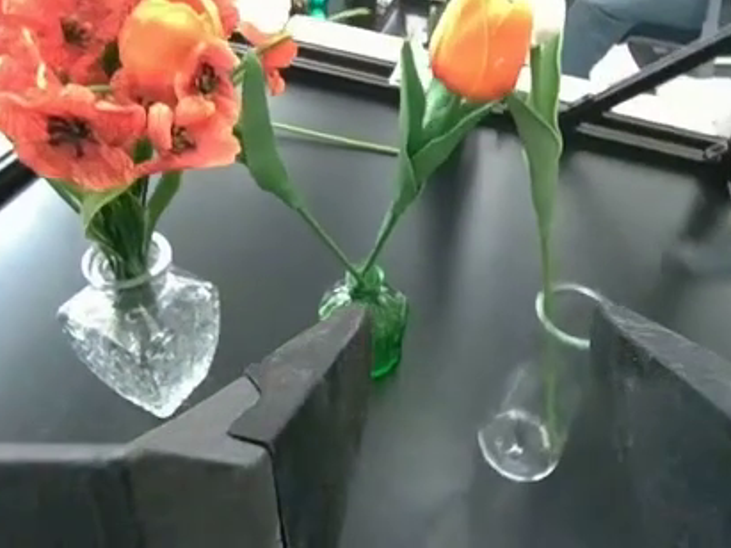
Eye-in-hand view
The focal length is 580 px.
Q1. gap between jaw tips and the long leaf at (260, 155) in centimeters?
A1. Around 18.8cm

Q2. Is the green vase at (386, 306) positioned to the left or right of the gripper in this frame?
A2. Left

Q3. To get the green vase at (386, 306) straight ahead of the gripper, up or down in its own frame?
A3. Down

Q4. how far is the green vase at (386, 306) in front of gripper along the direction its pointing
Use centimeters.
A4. Around 28.1cm

